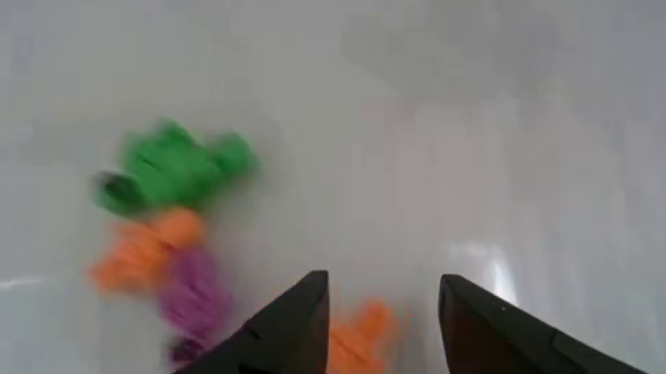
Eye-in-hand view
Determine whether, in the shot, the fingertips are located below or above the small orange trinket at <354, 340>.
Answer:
above
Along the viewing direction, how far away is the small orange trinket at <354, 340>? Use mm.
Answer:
135mm
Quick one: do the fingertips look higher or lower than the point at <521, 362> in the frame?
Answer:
higher
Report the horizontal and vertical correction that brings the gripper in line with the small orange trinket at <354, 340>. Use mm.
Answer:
left: 7mm / down: 27mm
